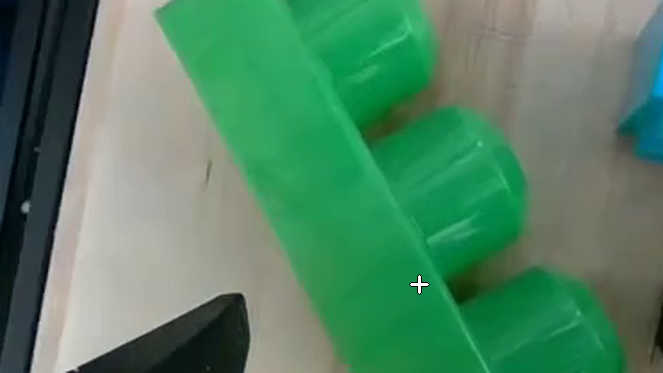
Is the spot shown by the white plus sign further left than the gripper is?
yes
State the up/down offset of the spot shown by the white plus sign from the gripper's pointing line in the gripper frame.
20 millimeters up
